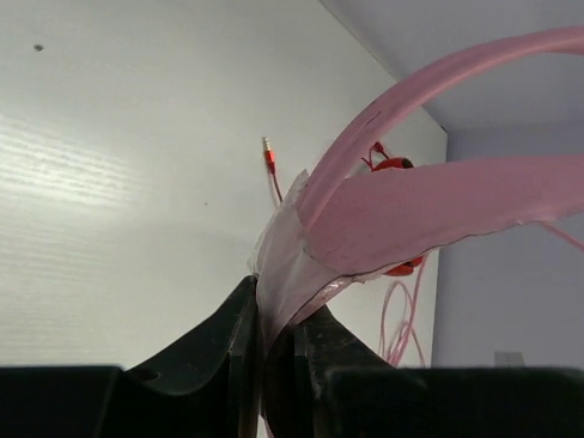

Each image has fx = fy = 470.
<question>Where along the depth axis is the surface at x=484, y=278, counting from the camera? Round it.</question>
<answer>91 cm</answer>
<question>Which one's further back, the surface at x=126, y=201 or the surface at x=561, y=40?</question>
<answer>The surface at x=126, y=201</answer>
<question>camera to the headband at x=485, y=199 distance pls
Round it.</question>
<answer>13 cm</answer>
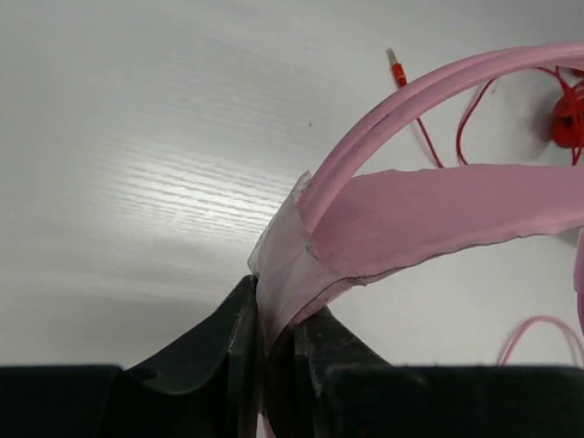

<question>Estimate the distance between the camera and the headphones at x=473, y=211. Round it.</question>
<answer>12 cm</answer>
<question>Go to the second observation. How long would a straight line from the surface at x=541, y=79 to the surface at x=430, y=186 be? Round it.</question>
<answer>44 cm</answer>
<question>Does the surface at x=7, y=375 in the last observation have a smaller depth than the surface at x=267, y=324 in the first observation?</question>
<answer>Yes</answer>
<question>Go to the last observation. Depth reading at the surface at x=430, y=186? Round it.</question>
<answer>13 cm</answer>
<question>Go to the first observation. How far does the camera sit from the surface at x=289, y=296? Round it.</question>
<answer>11 cm</answer>
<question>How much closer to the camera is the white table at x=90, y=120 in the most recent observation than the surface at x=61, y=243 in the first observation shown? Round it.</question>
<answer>4 cm</answer>
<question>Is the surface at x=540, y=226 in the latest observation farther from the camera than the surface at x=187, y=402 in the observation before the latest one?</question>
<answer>Yes</answer>
